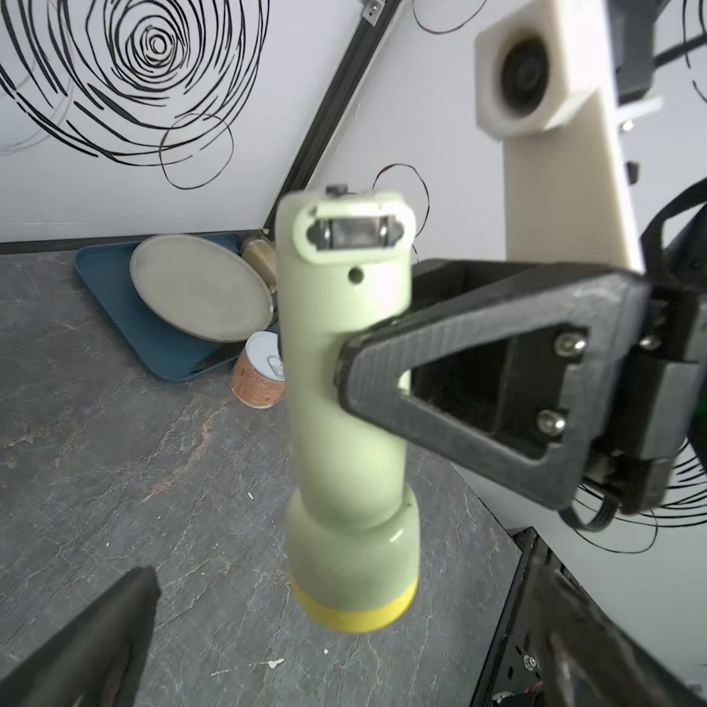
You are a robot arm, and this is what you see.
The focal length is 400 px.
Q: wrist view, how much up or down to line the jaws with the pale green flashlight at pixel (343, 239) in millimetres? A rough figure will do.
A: up 70 mm
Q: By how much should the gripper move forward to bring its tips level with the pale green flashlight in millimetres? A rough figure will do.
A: 29 mm
